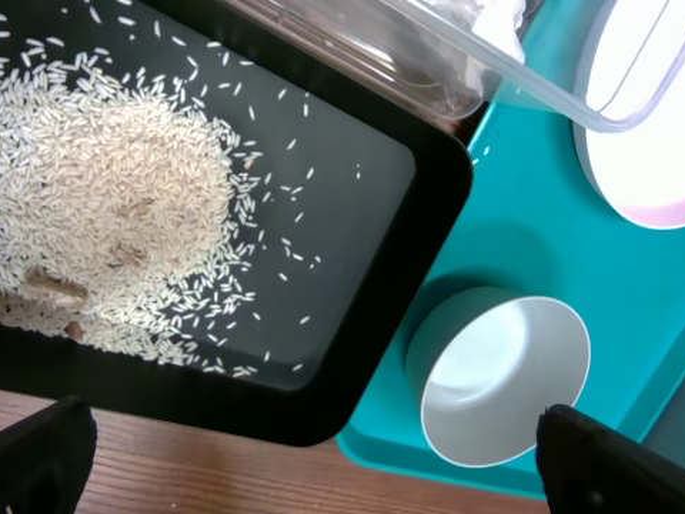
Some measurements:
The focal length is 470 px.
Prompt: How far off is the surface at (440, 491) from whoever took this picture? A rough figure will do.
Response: 0.38m

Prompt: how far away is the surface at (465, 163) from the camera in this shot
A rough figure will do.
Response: 0.24m

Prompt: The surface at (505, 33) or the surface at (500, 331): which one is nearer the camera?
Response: The surface at (505, 33)

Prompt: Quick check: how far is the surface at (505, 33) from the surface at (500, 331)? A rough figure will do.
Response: 0.19m

